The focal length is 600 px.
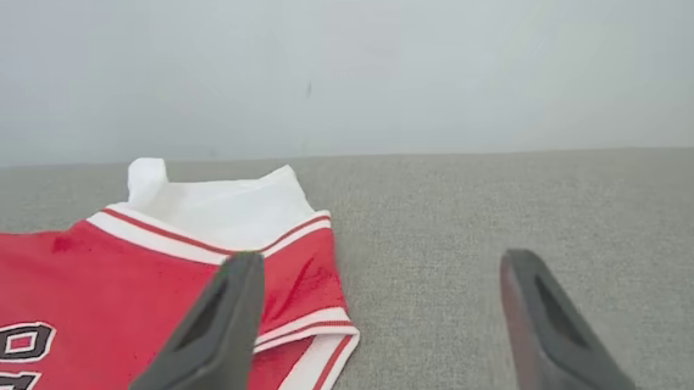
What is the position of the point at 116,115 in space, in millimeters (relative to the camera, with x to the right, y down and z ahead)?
(-247, -86, 672)

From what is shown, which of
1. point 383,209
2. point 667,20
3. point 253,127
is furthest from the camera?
point 253,127

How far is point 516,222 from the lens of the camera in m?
0.36

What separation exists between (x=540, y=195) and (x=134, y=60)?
1.463 ft

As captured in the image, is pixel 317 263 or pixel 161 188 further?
pixel 161 188

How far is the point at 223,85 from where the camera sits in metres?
0.64

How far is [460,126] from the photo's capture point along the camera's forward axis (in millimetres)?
630

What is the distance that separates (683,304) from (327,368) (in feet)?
0.59

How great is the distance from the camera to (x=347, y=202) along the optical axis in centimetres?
39.9

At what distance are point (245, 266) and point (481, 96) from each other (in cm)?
54.3

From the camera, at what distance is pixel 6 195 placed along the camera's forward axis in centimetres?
46.0

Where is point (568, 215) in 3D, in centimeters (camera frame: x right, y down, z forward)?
(13.8, 1.2, 36.3)

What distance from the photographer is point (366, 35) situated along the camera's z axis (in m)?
0.59

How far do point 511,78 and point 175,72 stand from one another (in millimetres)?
345

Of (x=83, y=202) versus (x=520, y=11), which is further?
(x=520, y=11)

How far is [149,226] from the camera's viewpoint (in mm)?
356

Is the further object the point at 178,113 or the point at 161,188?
the point at 178,113

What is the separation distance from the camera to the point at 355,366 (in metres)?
0.27

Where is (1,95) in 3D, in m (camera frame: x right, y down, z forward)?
(-0.370, -0.107, 0.675)

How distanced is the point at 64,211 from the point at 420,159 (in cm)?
25.4

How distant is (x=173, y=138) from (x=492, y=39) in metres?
0.36

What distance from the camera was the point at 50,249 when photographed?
0.37 metres

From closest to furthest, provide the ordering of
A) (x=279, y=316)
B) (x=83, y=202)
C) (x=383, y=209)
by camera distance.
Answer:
1. (x=279, y=316)
2. (x=383, y=209)
3. (x=83, y=202)
